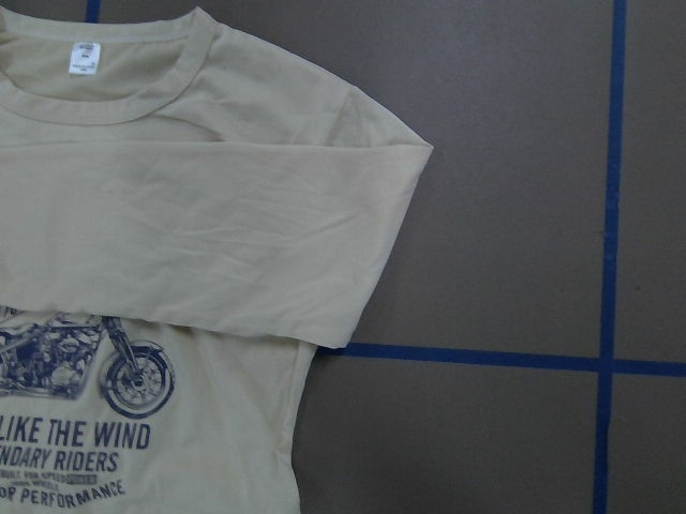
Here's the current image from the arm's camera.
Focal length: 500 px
Tell me if the spot at pixel (337, 332) is beyond 760 mm from the camera.
no
Does the spot at pixel (535, 494) lie beyond 200 mm of the camera?
yes
camera to the spot at pixel (374, 200) distance pls
Answer in millimeters.
362
the camera and the spot at pixel (626, 135) less than 850 mm apart?
yes
what depth is the spot at pixel (3, 479) at
Answer in millimeters.
346
the depth at the spot at pixel (432, 43), in millimeters?
374
Work out how far the spot at pixel (494, 24) is from the camera's viewpoint. Answer in millimeters.
374
